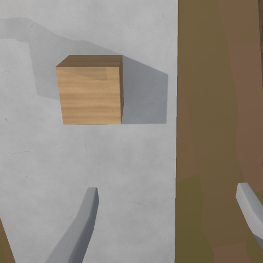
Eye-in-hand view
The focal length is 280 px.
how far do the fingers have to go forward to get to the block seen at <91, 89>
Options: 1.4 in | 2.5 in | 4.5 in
4.5 in
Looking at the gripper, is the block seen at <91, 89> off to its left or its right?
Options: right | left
left
